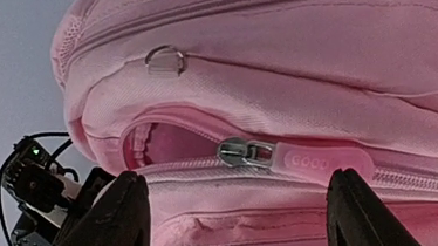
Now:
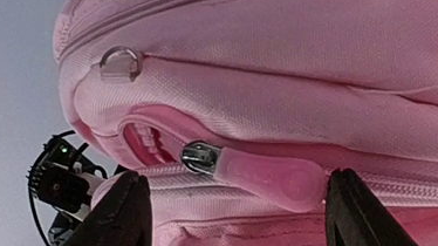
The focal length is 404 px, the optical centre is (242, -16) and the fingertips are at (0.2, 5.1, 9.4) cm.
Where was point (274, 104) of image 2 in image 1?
[305, 103]
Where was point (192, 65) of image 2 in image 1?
[231, 65]
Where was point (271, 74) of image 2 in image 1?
[300, 77]
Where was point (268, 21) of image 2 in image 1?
[295, 33]
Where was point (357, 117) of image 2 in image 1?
[371, 117]
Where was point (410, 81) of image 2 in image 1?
[413, 88]
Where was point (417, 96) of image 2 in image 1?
[418, 102]
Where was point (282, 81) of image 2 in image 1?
[310, 83]
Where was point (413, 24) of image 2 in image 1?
[414, 44]
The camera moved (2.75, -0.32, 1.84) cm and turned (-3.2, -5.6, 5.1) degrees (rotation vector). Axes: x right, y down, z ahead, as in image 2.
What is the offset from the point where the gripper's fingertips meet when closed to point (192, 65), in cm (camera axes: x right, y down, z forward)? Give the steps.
Same point in image 1: (231, 65)
Lens distortion: small
Corrected for the turn = (231, 65) rotated by (3.2, 5.6, -5.1) degrees = (277, 41)
Disparity in x = 277 - 192 = 85 px
Pixels from centre = 277 - 242 = 35 px
Depth = (focal length * move right - pixels from centre * move ahead) / disparity = (404 * 2.75 - 35 * 1.84) / 85 = (1111 - 64.4) / 85 = 1046.6 / 85 = 12.3 cm
Right of the camera = (x - centre x) * depth / focal length = (192 - 242) * 12.3 / 404 = -1.5 cm
Down from the camera = (y - centre y) * depth / focal length = (65 - (-16)) * 12.3 / 404 = 2.5 cm
Offset = (right, down, depth) - fingertips = (-1.5, 2.5, 12.3) - (0.2, 5.1, 9.4) = (-1.7, -2.6, 2.9) cm
Between the fingers? no
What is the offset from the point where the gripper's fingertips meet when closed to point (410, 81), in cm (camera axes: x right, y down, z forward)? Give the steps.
Same point in image 1: (413, 88)
Lens distortion: too large to triangulate
Depth by eye ≈ 10.1 cm
Right of the camera ≈ 4.6 cm
Down from the camera ≈ 2.6 cm
Offset = (right, down, depth) - fingertips = (4.6, 2.6, 10.1) - (0.2, 5.1, 9.4) = (4.4, -2.5, 0.7) cm
Between the fingers? no
